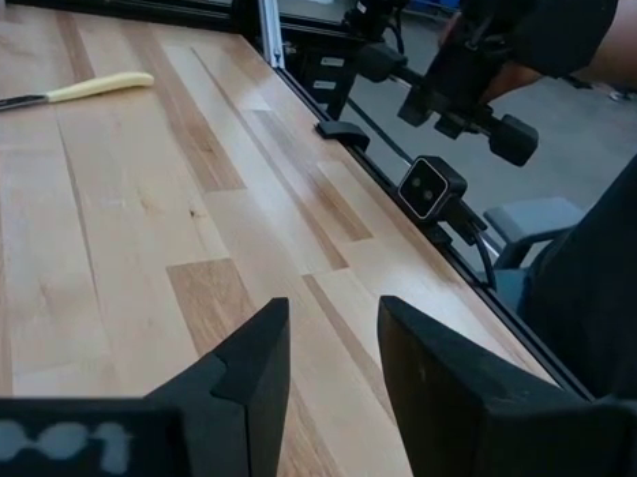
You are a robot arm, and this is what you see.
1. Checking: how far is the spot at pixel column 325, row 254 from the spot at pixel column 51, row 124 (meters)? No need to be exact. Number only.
0.25
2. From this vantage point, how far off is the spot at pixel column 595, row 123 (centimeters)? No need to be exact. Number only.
415
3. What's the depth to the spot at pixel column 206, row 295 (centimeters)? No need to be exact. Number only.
28
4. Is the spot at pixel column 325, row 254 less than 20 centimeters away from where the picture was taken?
no
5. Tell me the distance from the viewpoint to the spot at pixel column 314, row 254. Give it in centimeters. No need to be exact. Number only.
34
